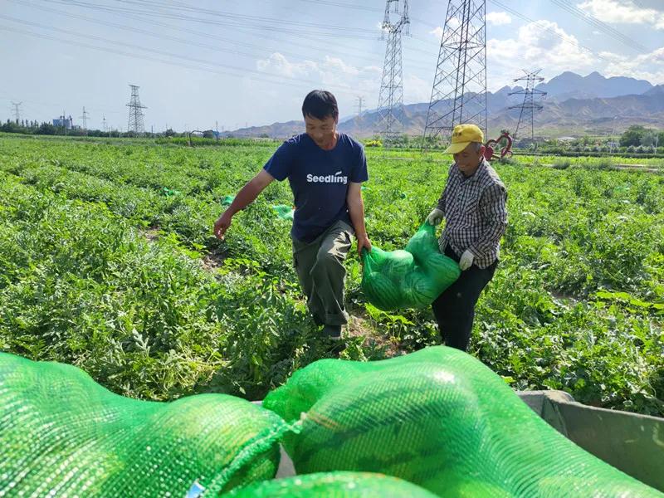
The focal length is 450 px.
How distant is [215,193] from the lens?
1099cm

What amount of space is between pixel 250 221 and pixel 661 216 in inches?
300

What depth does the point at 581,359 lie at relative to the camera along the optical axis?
309 centimetres

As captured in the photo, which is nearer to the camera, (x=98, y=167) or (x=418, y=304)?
(x=418, y=304)

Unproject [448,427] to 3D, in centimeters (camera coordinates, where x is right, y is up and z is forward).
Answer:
(30, -47, 117)

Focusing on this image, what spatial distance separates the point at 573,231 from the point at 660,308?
313 centimetres

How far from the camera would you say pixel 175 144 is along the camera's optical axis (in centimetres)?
4781

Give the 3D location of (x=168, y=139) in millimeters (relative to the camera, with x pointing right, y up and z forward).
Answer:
(-20616, 13902, 56531)

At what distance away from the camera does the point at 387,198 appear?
9.88 m

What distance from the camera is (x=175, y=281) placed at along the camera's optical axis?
3.70 meters

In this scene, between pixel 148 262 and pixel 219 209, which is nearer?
pixel 148 262

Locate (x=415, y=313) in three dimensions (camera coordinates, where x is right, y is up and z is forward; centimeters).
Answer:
(79, -61, 425)

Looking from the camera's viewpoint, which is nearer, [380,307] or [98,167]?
[380,307]

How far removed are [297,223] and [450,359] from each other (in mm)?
2153

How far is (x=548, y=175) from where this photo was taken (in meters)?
17.0

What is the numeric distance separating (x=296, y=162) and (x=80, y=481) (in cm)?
245

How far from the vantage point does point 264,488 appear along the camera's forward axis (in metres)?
0.83

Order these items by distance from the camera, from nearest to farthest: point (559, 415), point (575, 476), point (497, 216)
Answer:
point (575, 476), point (559, 415), point (497, 216)

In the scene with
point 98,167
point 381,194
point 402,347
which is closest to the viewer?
point 402,347

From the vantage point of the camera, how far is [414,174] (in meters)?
16.4

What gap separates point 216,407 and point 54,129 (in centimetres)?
9090

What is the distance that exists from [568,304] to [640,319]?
1.97 feet

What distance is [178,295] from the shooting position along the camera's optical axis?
3.57 metres
